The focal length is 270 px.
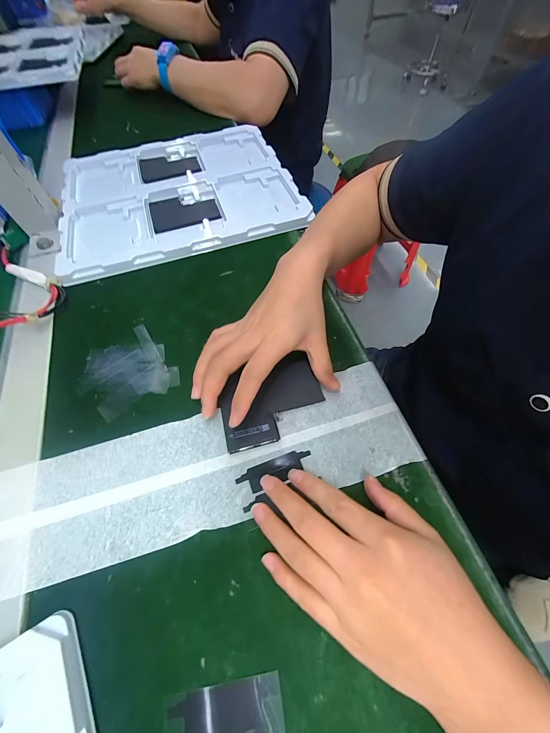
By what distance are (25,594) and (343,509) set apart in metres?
0.220

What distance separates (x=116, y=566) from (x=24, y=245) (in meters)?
0.404

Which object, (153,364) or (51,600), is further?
(153,364)

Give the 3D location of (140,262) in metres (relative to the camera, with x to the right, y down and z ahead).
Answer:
(-0.161, -0.124, 0.326)

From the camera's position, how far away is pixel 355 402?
0.786 feet

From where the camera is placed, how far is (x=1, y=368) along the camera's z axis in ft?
0.892

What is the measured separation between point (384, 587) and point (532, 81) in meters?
0.331

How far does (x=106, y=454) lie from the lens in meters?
0.226

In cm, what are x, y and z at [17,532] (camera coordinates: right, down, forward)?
(-18.8, 12.1, 19.9)

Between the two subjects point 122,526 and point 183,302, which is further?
point 183,302

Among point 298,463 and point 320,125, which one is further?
point 320,125

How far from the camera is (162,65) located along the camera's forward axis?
504 millimetres

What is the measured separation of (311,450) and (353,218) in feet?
0.804

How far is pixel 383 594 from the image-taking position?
5.68 inches

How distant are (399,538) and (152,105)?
33.28 inches

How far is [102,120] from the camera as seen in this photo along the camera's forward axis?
66.6 cm

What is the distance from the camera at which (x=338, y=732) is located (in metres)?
0.149

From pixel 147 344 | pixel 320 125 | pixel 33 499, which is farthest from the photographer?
pixel 320 125

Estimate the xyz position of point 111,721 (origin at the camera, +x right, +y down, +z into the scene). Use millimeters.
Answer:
(-92, 200, 153)

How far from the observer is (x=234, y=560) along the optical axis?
0.619 ft

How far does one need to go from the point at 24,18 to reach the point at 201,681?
5.417 ft

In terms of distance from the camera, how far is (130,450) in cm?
22.8

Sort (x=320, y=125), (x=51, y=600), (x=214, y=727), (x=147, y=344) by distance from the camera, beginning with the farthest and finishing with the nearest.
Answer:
(x=320, y=125)
(x=147, y=344)
(x=51, y=600)
(x=214, y=727)
